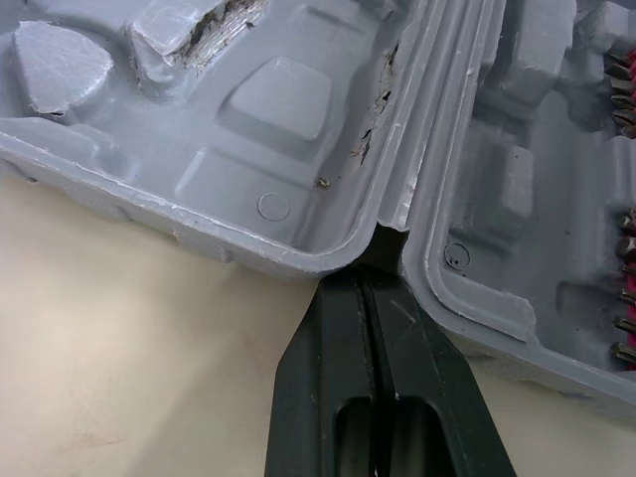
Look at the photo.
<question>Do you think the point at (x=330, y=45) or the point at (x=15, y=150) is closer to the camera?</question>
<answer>the point at (x=15, y=150)</answer>
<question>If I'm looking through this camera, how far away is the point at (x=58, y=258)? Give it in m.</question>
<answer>0.090 m</answer>
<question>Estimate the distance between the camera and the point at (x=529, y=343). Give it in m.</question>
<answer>0.078 m</answer>
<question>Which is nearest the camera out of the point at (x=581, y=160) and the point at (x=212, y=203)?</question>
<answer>the point at (x=212, y=203)</answer>
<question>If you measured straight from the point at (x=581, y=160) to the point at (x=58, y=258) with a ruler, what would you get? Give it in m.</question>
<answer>0.157 m</answer>
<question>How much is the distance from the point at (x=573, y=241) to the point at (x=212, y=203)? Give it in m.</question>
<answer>0.104 m</answer>
